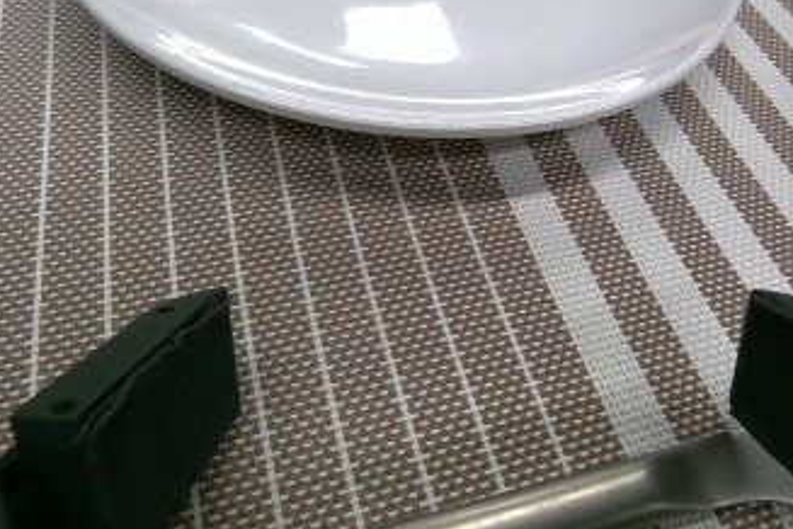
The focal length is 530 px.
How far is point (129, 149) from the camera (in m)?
0.124
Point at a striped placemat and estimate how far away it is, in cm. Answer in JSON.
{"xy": [491, 287], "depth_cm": 11.4}
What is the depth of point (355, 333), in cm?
10.6
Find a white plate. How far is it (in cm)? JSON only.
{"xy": [403, 61], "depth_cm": 14.3}
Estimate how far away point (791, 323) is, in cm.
7.5
